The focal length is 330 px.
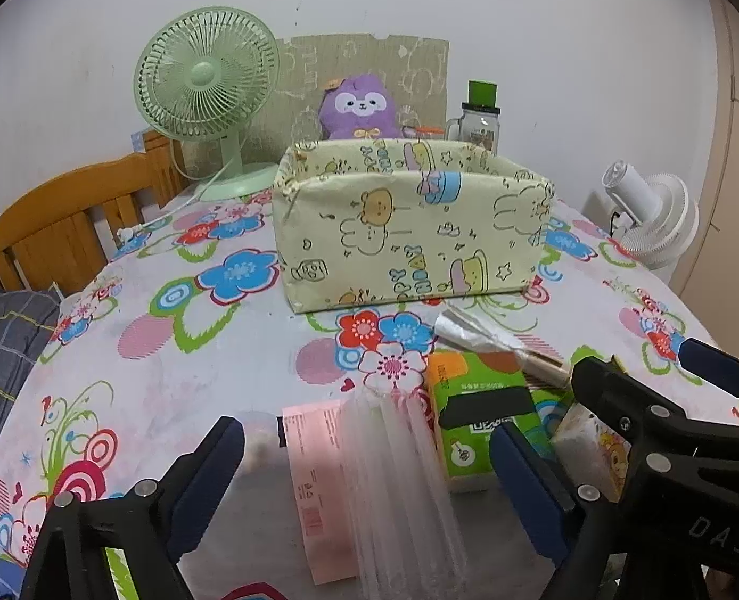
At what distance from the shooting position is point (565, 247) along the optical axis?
337 mm

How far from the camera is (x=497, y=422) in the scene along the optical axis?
133 mm

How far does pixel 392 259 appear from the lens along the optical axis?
0.710ft

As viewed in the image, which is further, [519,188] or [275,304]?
[275,304]

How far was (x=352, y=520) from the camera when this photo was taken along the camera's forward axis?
0.113 metres

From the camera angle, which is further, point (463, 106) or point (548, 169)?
point (548, 169)

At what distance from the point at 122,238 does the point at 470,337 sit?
0.471m

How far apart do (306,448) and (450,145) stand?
0.315 metres

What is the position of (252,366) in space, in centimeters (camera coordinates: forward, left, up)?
(19.6, 7.4, -4.1)

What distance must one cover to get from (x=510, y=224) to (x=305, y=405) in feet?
0.592

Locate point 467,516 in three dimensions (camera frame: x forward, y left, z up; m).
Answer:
(0.120, -0.045, -0.097)

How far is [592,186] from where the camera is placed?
720 mm

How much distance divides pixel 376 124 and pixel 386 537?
560 mm

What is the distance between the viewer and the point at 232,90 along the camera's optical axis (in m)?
0.359

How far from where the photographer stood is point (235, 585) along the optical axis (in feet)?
0.296

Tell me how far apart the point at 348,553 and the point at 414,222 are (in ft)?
0.605

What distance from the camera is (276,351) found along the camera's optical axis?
8.13 inches

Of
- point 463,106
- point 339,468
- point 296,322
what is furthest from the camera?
point 463,106

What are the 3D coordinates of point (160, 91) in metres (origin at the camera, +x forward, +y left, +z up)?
(0.322, 0.290, 0.305)

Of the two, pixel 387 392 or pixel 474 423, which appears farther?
pixel 387 392

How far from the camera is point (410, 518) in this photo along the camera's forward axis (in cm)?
11.3

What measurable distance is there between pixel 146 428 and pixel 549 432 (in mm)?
236

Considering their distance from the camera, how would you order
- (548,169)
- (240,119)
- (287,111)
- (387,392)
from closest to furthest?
(387,392) → (240,119) → (287,111) → (548,169)
